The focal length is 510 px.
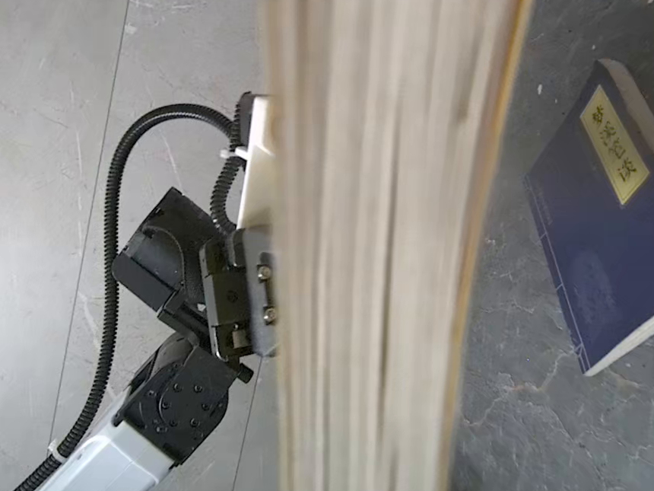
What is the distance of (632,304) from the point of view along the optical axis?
32.8 centimetres

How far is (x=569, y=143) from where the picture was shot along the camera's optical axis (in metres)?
0.418

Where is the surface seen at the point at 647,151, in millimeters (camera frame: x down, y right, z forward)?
(-59, 215, 329)

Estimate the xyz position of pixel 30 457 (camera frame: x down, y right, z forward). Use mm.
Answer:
(254, -380, 696)

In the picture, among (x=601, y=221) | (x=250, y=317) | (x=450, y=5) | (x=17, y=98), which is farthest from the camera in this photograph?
(x=17, y=98)

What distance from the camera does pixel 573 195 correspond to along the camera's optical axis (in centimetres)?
40.6

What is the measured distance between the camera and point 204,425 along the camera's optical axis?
0.372 metres

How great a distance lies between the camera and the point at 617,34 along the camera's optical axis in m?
0.397

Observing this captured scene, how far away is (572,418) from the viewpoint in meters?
0.380

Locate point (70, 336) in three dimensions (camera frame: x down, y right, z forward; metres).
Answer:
(0.106, -0.324, 0.676)

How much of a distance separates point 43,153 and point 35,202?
0.057 m

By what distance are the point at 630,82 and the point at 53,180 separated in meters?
0.621

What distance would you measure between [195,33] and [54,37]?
16.0 cm

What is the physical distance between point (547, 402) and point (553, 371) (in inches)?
0.95

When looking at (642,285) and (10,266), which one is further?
(10,266)

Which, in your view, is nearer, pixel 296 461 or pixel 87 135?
pixel 296 461

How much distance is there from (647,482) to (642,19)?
12.13 inches

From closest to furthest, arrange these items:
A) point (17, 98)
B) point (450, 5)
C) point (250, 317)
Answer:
point (450, 5), point (250, 317), point (17, 98)

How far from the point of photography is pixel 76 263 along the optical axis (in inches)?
26.00

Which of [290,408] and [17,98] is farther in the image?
[17,98]

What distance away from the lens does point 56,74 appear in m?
0.616

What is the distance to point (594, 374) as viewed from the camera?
0.367 meters

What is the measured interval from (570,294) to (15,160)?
2.033 feet
